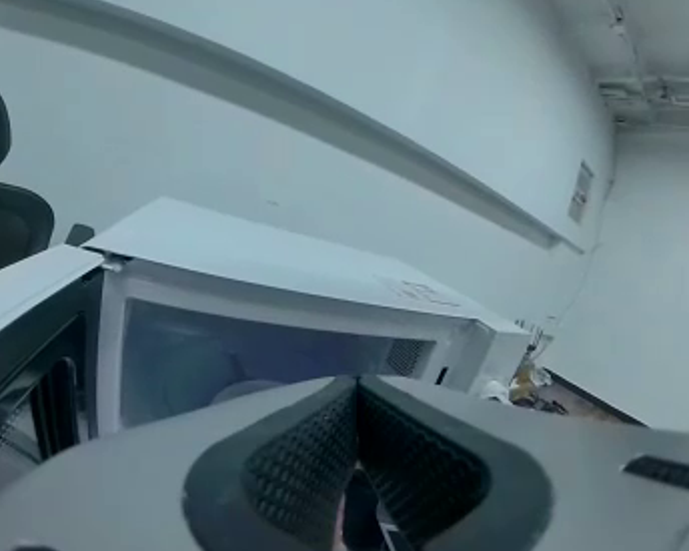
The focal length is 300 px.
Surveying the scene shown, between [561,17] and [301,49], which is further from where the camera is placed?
[561,17]

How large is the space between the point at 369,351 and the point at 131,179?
3.780 ft

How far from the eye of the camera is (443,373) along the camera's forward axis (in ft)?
1.08

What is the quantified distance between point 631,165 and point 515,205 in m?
2.09

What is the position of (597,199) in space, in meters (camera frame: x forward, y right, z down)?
(2.521, 2.645, -0.716)

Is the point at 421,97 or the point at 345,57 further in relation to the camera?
the point at 421,97

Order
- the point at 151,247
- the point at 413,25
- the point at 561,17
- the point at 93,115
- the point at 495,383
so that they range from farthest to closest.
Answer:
the point at 561,17 > the point at 413,25 > the point at 93,115 > the point at 495,383 > the point at 151,247

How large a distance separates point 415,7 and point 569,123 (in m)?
1.74

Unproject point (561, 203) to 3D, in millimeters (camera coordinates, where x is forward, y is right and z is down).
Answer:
(2168, 1838, -563)

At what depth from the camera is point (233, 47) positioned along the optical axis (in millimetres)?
865

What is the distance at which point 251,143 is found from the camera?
1.17m

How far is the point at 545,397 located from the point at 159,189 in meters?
3.31

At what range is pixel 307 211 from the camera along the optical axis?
138.9 centimetres

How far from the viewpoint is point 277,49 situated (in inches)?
36.68

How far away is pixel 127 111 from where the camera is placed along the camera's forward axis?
2.968 feet

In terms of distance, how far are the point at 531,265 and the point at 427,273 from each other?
1.31 m

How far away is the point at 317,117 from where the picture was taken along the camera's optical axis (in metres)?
1.25

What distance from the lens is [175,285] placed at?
187 millimetres

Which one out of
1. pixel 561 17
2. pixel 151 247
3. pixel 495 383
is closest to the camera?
pixel 151 247

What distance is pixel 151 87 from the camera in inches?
35.86

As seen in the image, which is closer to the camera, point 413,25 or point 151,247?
point 151,247

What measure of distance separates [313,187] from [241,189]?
0.33m

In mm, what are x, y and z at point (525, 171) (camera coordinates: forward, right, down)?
(1806, 1254, -690)
